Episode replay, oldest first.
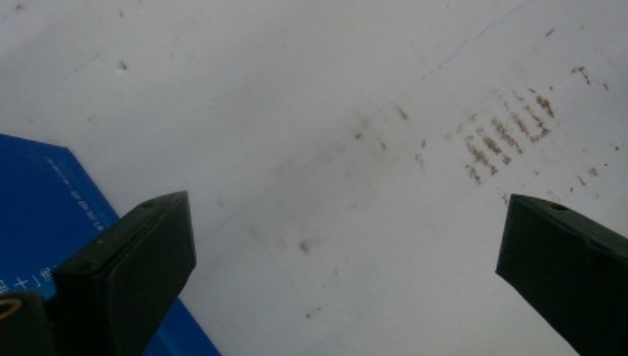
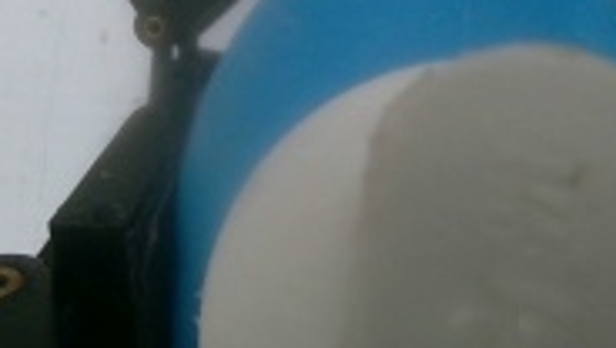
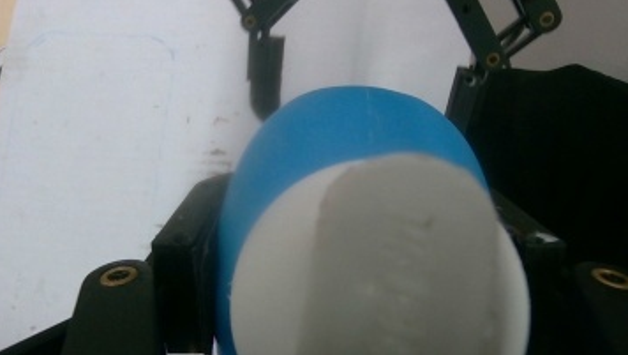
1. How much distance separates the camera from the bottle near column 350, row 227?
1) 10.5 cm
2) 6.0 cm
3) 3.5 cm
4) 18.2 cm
2)
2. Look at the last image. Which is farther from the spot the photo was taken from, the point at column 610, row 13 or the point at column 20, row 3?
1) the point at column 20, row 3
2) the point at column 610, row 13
2)
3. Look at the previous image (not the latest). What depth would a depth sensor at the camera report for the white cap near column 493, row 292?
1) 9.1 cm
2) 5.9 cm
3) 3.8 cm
2)
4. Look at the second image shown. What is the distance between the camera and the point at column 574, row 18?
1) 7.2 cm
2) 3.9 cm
1)
